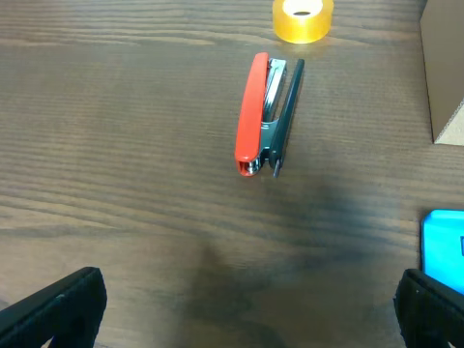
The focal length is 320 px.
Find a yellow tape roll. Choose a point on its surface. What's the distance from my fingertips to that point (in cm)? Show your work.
Where the fingertips would meet: pixel (244, 286), depth ≈ 9.5 cm
Yellow tape roll: pixel (302, 15), depth ≈ 25.6 cm
Forward = object depth − fingertip depth = 25.6 − 9.5 = 16.1 cm
Right of the fingertips ≈ 4.5 cm
Down from the fingertips ≈ -16.4 cm
Straight-line distance = √(forward² + right² + down²) = √(16.1² + 4.5² + (-16.4)²) = 23.4 cm
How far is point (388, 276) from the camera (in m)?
0.17
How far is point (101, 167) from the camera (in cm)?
22.9
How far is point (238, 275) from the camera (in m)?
0.18
